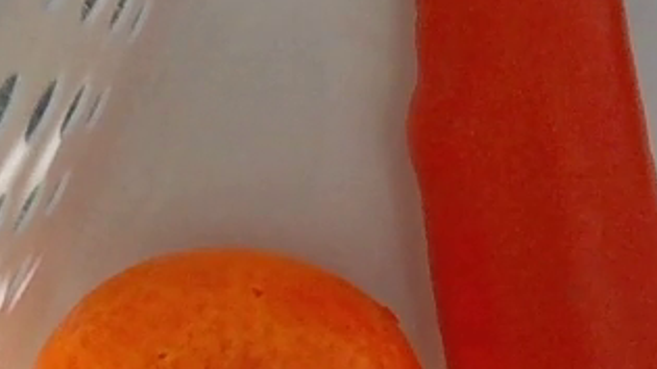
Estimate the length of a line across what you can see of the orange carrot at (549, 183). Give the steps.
Actual size ≈ 3.4 cm
Endpoints: (423, 211), (651, 161)
Size in the image = √((651 − 423)² + (211 − 161)²) = 233 px
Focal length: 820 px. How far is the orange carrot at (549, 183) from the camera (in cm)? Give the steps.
Depth = focal length × actual size / size in the image = 820 × 3.4 / 233 = 12.0 cm
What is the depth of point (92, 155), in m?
0.136
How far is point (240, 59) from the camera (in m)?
0.139
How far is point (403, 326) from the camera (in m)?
0.147
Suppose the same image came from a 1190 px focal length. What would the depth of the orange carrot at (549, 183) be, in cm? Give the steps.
Depth = focal length × actual size / size in the image = 1190 × 3.4 / 233 = 17.4 cm
